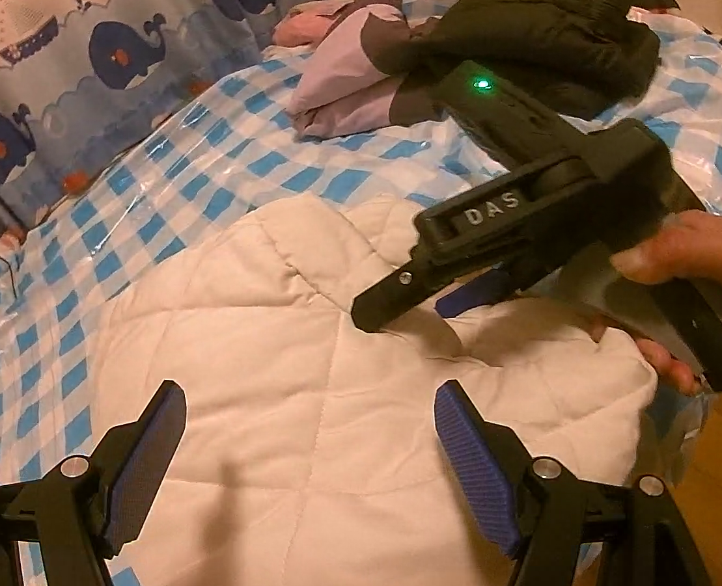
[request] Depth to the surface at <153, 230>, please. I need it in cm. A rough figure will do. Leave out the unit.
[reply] 66
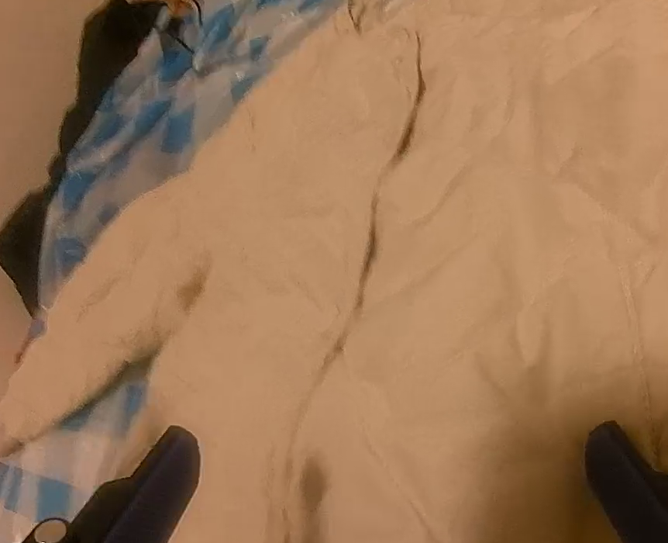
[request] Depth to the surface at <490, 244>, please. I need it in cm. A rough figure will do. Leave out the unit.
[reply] 16
